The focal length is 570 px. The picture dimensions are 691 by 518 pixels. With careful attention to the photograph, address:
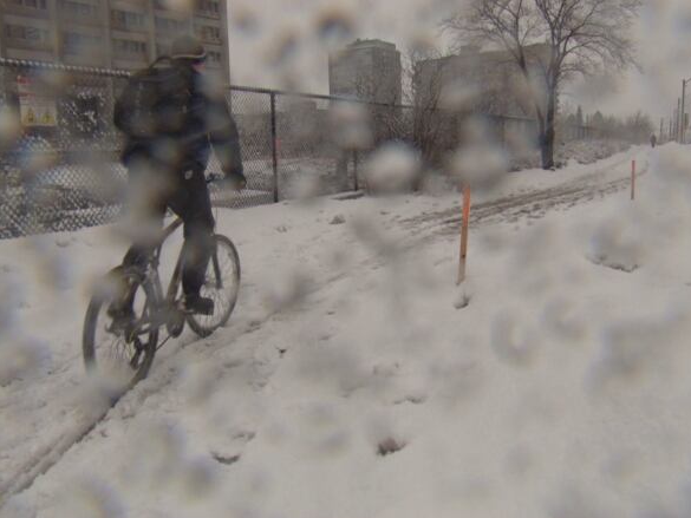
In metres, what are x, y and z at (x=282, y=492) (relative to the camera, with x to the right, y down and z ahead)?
(-0.25, 0.96, 2.35)

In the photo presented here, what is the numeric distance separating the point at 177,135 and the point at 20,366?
1771 millimetres

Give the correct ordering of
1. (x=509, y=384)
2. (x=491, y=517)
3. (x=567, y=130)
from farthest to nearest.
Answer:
(x=567, y=130)
(x=509, y=384)
(x=491, y=517)

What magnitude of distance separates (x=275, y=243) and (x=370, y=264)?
164cm

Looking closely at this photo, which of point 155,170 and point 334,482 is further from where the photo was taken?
point 155,170

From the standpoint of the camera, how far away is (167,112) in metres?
3.32

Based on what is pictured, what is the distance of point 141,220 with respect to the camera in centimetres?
349

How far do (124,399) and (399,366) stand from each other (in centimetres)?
155

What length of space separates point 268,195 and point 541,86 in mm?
18338

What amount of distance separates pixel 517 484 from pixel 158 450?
160cm

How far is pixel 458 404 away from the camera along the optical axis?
2.88 metres

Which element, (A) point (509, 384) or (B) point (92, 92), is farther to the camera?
(B) point (92, 92)

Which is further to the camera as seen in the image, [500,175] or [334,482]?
[500,175]

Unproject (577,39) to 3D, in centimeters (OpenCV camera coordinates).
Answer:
(957, -907, 2334)

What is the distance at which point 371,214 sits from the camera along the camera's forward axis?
9522mm

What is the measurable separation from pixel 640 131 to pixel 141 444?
78.4m

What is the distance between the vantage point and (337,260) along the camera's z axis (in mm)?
6205

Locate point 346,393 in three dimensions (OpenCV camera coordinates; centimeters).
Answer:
(1, 73, 311)

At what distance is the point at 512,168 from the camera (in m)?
20.7

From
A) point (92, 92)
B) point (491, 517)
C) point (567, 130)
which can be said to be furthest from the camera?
point (567, 130)

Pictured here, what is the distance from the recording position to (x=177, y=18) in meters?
56.0

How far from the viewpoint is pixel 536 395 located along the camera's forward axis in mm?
2820

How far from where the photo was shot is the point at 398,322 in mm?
4087
